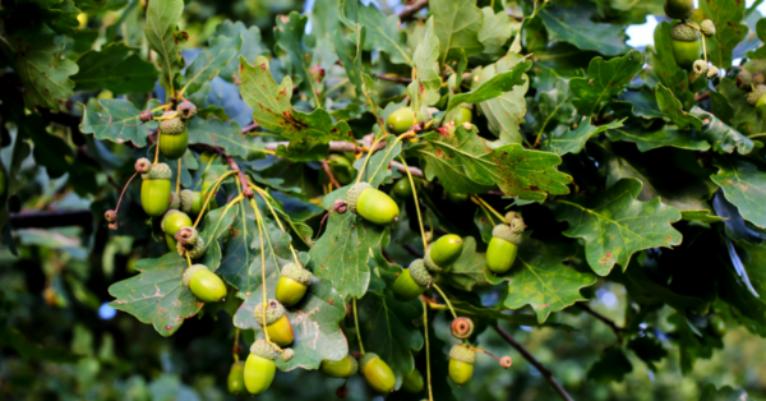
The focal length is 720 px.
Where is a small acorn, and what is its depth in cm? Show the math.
Position in the image: (504, 244)
Endpoints: (493, 272), (516, 213)
Span in pixels = √((516 - 493)² + (272 - 213)²) = 63 px
True span ≈ 3.3 cm
Distance = focal length × true span / span in pixels = 720 × 3.3 / 63 = 37.7 cm
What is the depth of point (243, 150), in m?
0.429
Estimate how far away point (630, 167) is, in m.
0.401
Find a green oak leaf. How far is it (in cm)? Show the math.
Position in the image: (492, 165)
Endpoints: (418, 150), (568, 181)
Span in pixels = √((568 - 418)² + (181 - 150)²) = 153 px
True span ≈ 7.4 cm
Distance = focal length × true span / span in pixels = 720 × 7.4 / 153 = 34.8 cm
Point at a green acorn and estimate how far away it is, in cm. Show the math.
Position in the image: (261, 367)
Endpoints: (255, 393), (264, 341)
Span in pixels = √((264 - 255)² + (393 - 341)²) = 53 px
True span ≈ 2.5 cm
Distance = focal length × true span / span in pixels = 720 × 2.5 / 53 = 34.0 cm
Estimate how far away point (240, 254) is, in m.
0.389
